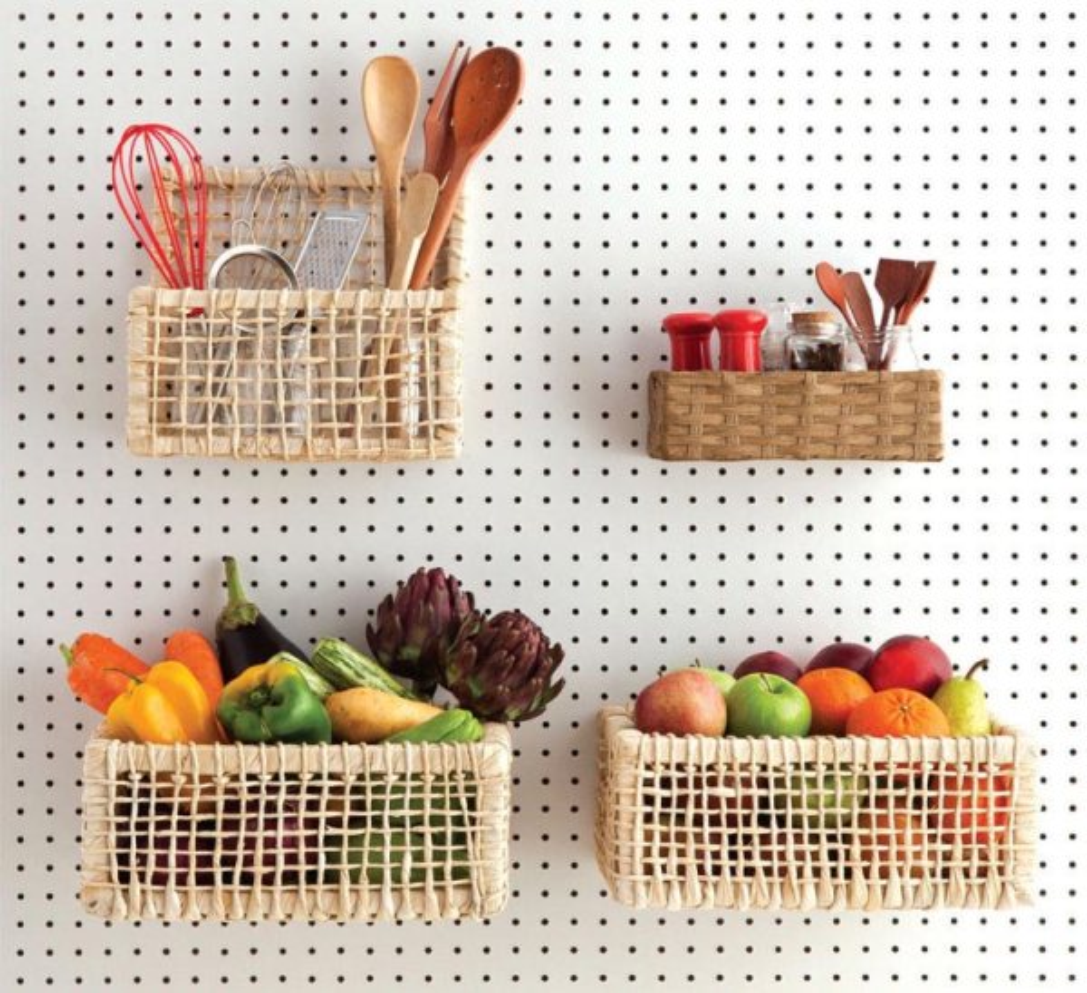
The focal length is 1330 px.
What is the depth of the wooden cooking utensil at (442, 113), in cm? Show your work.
Edges: (460, 42), (434, 177)
Real size ≈ 15.2 cm
Size in pixels = √((460 - 434)² + (177 - 42)²) = 137 px
Depth = focal length × real size / size in pixels = 1330 × 15.2 / 137 = 147.6 cm
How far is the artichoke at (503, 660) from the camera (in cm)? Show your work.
Edges: (443, 664), (562, 664)
Real size ≈ 12.2 cm
Size in pixels = 562 - 443 = 119 px
Depth = focal length × real size / size in pixels = 1330 × 12.2 / 119 = 136.4 cm
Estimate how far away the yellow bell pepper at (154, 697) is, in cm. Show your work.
Edges: (104, 716), (214, 716)
Real size ≈ 11.0 cm
Size in pixels = 214 - 104 = 110 px
Depth = focal length × real size / size in pixels = 1330 × 11.0 / 110 = 133.0 cm
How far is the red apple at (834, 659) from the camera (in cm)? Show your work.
Edges: (809, 660), (869, 665)
Real size ≈ 6.6 cm
Size in pixels = √((869 - 809)² + (665 - 660)²) = 60 px
Depth = focal length × real size / size in pixels = 1330 × 6.6 / 60 = 146.3 cm
